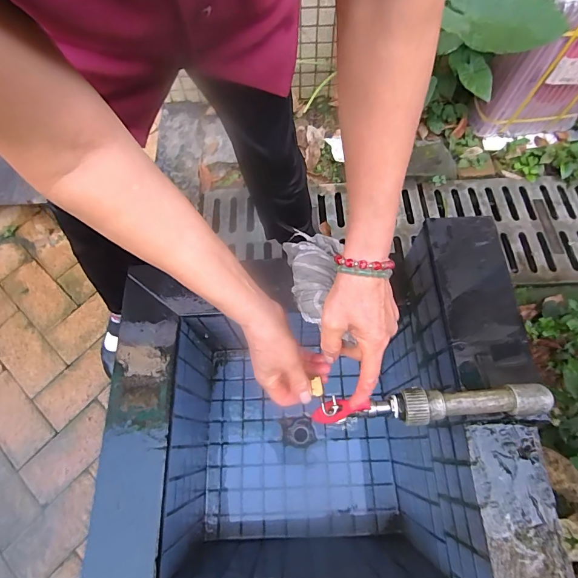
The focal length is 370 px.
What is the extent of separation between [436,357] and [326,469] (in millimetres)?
456

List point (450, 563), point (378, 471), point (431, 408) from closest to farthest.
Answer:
point (431, 408)
point (450, 563)
point (378, 471)

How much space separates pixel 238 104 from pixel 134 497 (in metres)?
0.627

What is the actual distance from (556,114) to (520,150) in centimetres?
13.1

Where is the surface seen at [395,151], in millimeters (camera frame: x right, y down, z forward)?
(85, -110, 300)

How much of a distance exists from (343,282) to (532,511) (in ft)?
1.216

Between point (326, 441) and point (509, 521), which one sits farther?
point (326, 441)

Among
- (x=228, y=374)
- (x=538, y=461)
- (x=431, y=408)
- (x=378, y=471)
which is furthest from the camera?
(x=228, y=374)

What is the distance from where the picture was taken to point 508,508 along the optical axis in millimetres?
444

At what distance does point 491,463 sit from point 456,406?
0.118 m

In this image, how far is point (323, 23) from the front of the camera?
1.063 meters

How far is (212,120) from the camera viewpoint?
4.240 feet

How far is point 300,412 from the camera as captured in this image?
0.923 metres

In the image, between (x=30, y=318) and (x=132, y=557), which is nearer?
(x=132, y=557)

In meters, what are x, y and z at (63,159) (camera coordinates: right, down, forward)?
(-0.164, -0.094, 0.273)

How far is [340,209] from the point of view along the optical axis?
3.785 ft

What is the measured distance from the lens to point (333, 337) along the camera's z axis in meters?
0.358

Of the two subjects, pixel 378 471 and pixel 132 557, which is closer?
pixel 132 557

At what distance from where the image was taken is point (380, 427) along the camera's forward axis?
897mm

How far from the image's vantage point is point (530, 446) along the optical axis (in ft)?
1.528

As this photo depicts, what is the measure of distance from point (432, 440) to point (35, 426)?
0.913 metres

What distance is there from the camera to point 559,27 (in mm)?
791

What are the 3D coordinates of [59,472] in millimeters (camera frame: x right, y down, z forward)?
(-538, 432, 879)
